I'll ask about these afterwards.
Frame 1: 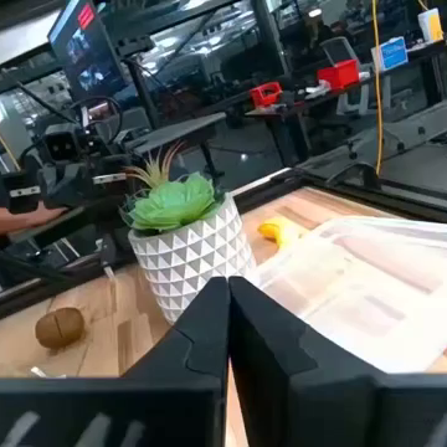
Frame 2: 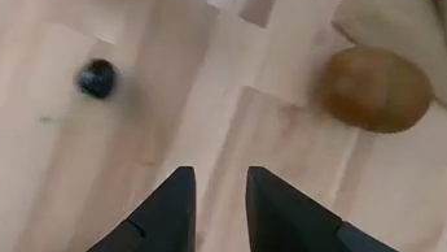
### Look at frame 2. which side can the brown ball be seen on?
Right.

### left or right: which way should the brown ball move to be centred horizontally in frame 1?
Right.

